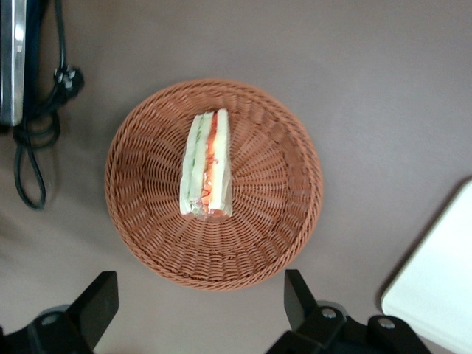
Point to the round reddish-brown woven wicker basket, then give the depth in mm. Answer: x=147, y=228, 427mm
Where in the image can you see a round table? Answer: round table not visible
